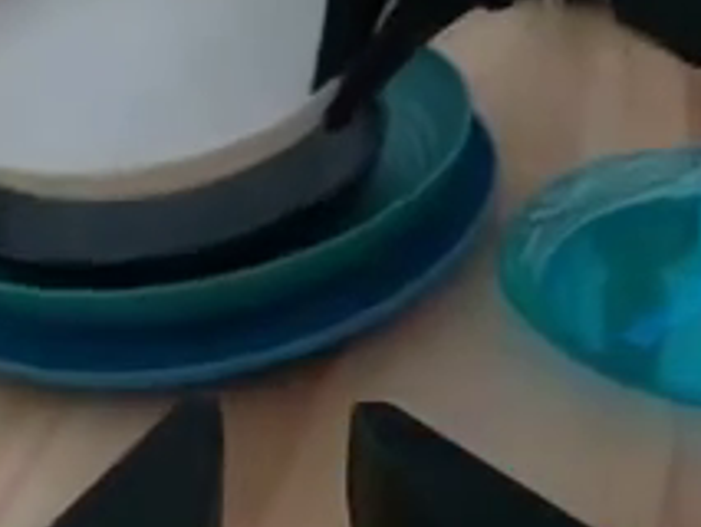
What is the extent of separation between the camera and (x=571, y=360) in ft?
1.219

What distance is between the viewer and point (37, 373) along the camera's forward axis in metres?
0.364

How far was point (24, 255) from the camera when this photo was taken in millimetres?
389

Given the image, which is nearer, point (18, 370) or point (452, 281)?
point (18, 370)

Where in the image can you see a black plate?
(136,219)

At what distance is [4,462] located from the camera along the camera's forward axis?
13.79 inches

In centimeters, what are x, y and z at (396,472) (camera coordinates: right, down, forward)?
(0.4, 1.7, 8.9)

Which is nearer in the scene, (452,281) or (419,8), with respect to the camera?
(419,8)

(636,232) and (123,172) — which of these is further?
(636,232)

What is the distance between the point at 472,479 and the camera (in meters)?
0.088

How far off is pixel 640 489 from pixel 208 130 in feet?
0.585

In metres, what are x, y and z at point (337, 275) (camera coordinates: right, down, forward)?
(-0.006, 0.004, 0.379)

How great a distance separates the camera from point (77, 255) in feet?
1.250

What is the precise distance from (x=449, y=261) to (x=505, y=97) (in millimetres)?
168

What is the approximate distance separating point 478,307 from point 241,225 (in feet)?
0.303

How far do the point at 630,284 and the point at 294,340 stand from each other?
0.410ft

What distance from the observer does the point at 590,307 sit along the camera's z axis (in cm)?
39.0

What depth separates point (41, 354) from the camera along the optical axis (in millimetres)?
367
